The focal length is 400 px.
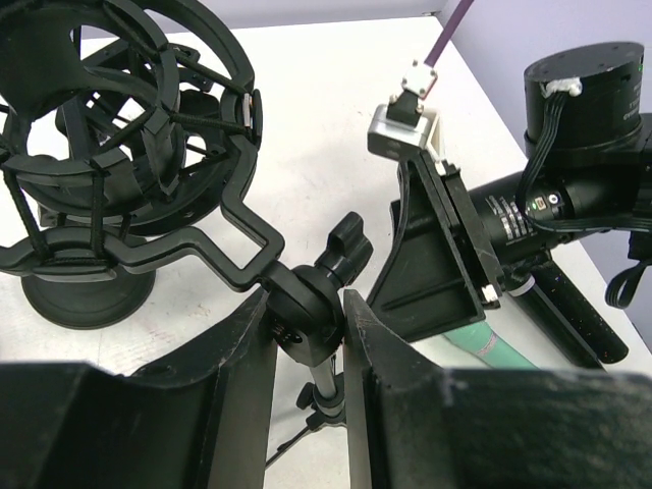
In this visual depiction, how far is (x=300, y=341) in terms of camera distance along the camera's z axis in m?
0.129

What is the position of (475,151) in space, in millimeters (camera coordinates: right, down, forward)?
(240, -155, 633)

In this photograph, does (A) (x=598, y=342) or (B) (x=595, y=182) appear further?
(A) (x=598, y=342)

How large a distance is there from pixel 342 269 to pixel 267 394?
0.045 metres

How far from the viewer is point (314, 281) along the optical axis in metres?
0.128

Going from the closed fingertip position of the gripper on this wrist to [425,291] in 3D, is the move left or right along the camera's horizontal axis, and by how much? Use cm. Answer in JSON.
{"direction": "right", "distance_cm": 6.2}

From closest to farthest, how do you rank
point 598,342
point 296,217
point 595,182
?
point 595,182, point 296,217, point 598,342

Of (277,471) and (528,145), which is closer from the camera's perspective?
(528,145)

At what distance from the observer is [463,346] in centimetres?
46.9

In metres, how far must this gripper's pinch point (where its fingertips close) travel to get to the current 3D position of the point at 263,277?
0.027

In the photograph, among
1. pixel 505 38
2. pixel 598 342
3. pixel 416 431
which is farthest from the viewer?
pixel 505 38

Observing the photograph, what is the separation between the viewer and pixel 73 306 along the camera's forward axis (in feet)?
1.144

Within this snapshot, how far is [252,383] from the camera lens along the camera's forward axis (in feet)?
0.299

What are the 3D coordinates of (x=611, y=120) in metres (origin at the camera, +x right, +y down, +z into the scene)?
(0.148, -0.066, 0.204)

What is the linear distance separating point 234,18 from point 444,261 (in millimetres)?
497

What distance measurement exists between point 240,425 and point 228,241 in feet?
1.203

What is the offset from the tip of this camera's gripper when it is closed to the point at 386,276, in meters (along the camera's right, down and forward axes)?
(0.041, -0.001, 0.083)

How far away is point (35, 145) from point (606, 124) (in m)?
0.483

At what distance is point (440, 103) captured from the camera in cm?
64.5

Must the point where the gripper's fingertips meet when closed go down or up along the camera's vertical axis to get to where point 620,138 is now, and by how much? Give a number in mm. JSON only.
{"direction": "up", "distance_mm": 76}

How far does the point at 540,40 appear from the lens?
25.22 inches

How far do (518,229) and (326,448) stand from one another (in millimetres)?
284

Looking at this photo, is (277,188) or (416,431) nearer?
(416,431)

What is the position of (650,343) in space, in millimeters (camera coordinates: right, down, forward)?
(531, 154, 644)

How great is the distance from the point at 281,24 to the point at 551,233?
52.4 cm

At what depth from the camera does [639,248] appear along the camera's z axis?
0.736 feet

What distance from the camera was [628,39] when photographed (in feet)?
1.812
